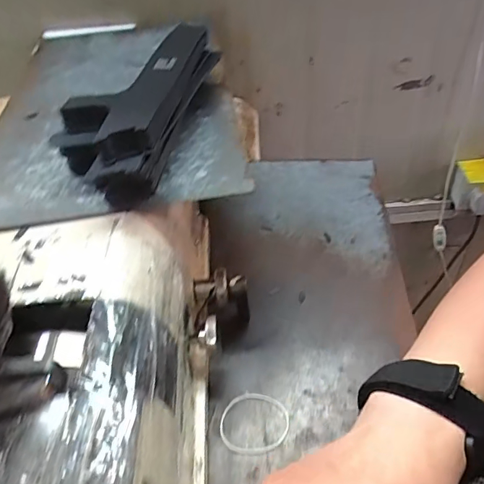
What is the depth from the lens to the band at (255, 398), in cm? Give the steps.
Edge pixels: (219, 424), (289, 424)
Real size parallel to the image plane ≈ 5.6 cm
Size in the image = 289 - 219 = 70 px
Focal length ≈ 450 px
Distance from the camera = focal length · real size / size in the image = 450 · 5.6 / 70 = 36.0 cm
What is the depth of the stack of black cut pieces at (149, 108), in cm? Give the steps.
Edge pixels: (200, 25), (112, 205)
Real size parallel to the image plane ≈ 18.3 cm
Size in the image = √((200 - 112)² + (205 - 25)²) = 200 px
Distance from the camera = focal length · real size / size in the image = 450 · 18.3 / 200 = 41.2 cm
